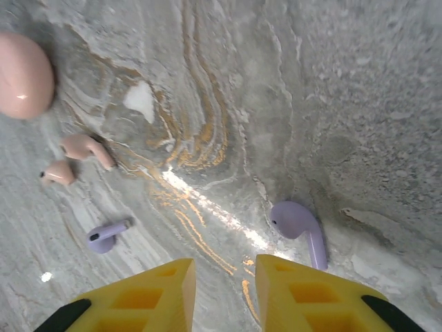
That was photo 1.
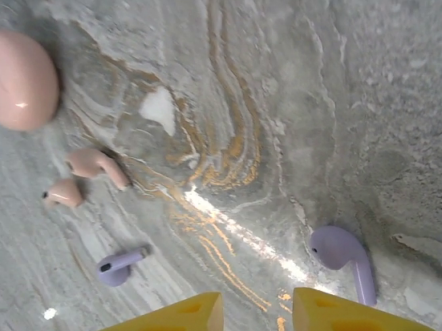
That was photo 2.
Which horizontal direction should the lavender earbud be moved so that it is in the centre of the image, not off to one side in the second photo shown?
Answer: right
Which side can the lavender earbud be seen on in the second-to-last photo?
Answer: left
